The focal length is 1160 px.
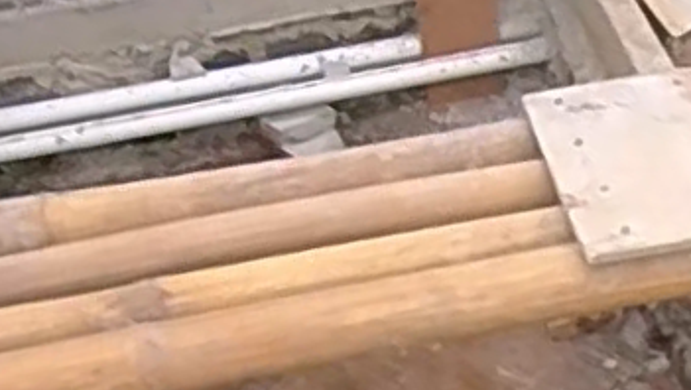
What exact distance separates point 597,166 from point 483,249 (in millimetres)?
128

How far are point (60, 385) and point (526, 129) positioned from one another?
0.451 meters

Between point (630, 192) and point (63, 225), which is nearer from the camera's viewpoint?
point (630, 192)

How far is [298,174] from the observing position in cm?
107.4

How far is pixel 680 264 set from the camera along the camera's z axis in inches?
33.75

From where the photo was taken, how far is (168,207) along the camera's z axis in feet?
3.522

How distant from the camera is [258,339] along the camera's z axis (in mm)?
876

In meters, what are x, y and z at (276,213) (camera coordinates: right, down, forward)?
(-0.061, 0.017, 1.059)

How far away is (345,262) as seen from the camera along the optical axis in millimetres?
933

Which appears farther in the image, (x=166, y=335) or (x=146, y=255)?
(x=146, y=255)

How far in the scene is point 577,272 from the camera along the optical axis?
857mm

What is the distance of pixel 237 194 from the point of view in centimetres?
107.8

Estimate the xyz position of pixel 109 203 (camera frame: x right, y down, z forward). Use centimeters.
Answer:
(-20.9, 0.8, 107.6)

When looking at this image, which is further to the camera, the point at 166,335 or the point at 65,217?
the point at 65,217

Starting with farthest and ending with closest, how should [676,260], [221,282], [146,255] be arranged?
[146,255] > [221,282] > [676,260]

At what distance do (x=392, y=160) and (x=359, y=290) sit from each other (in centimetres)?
20.2

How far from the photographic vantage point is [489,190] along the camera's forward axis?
3.331 ft

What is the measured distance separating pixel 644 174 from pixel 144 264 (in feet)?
1.443

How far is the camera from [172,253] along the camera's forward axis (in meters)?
1.049

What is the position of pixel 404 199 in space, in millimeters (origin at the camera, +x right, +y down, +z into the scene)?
(53, 4, 1047)

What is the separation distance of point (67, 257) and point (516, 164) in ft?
1.311

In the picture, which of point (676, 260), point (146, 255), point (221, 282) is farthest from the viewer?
point (146, 255)

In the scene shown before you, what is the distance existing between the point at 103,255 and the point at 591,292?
437 millimetres
